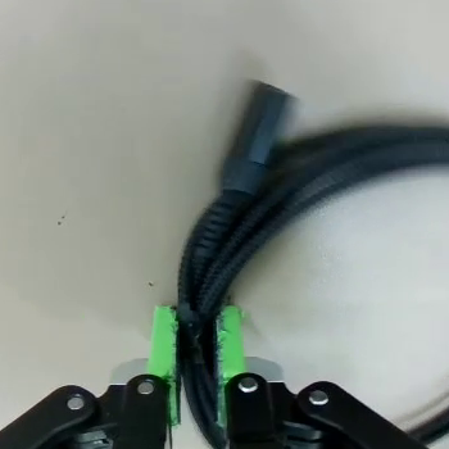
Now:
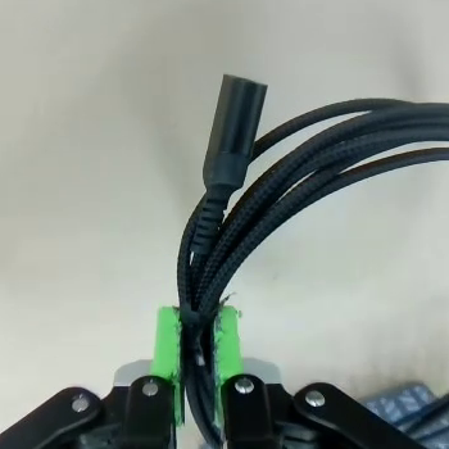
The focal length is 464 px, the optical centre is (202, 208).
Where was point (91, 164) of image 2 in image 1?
out of view
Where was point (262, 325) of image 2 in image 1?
out of view
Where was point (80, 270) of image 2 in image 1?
out of view
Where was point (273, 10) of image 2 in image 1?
[114, 21]
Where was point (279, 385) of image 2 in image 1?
on the gripper
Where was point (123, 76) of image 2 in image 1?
out of view
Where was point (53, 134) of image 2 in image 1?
out of view
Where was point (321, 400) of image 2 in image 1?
on the gripper
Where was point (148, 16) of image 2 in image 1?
out of view
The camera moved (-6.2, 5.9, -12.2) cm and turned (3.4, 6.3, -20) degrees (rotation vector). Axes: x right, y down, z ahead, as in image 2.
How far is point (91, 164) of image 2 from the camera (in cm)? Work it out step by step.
Same point in image 1: out of view, so can't triangulate
Depth ≈ 27.4 cm
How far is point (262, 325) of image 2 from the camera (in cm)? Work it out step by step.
Same point in image 1: out of view, so can't triangulate
Depth ≈ 31.0 cm
